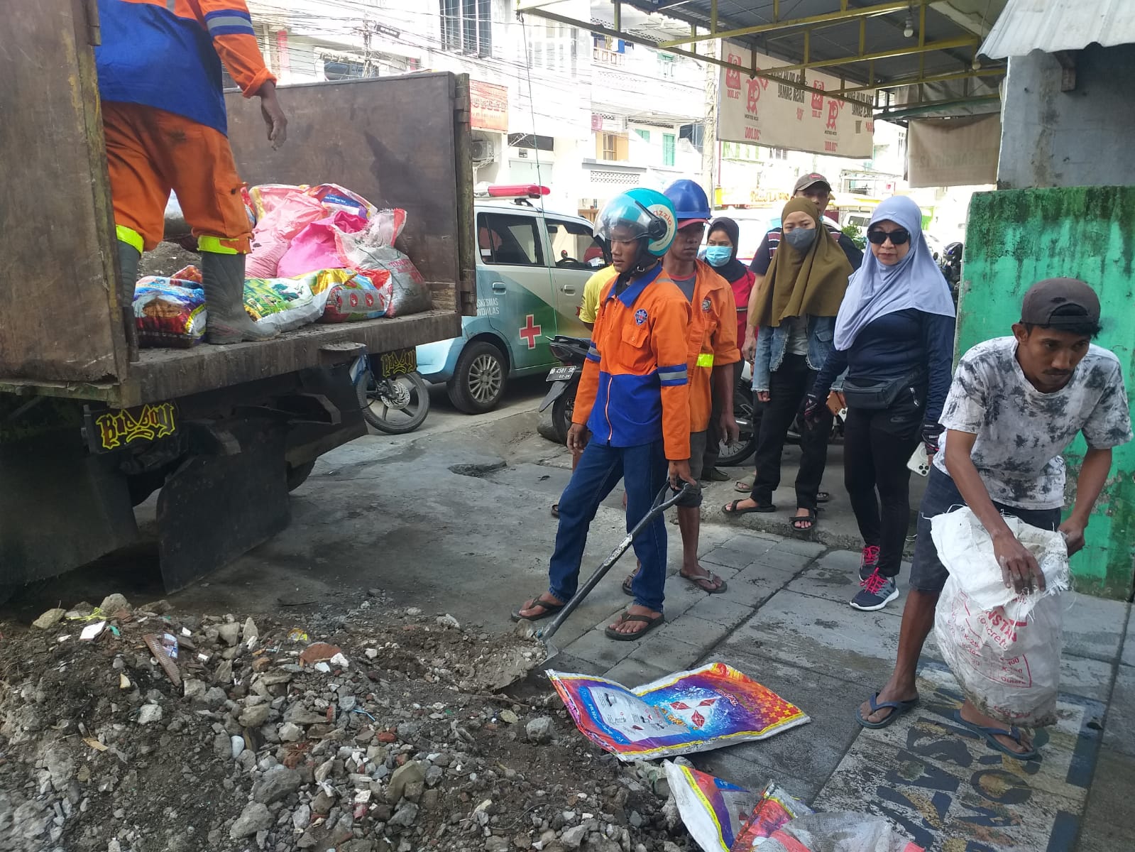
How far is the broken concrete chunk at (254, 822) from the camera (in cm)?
203.7
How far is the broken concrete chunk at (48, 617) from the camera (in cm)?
260.9
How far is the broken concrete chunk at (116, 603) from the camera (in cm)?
278.1
